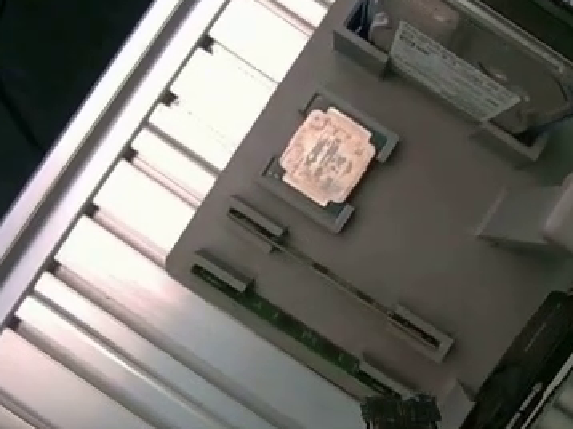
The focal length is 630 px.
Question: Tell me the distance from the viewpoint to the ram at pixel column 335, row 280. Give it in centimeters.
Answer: 35.3

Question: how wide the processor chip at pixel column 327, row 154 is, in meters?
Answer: 0.044

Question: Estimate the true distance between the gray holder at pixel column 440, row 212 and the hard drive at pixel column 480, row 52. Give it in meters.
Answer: 0.133

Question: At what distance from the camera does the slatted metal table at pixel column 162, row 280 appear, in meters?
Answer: 0.371

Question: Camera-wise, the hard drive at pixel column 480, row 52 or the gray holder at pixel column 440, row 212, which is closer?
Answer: hard drive

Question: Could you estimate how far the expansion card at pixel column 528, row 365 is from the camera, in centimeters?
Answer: 30.1

